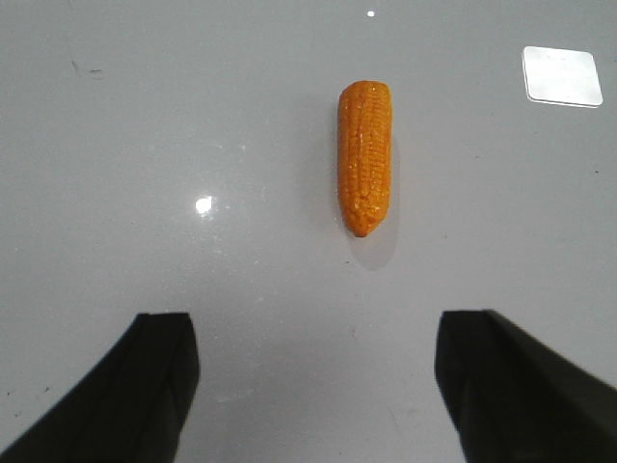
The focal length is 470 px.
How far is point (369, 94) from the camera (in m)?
0.377
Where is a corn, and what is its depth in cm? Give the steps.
Pixel: (364, 105)
Edge pixels: (338, 159), (389, 159)
Size in the image = 389 - 338 = 51 px
Real size ≈ 3.8 cm
Depth = focal length · real size / size in the image = 470 · 3.8 / 51 = 35.0 cm
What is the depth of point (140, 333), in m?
0.101
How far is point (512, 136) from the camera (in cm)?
41.4
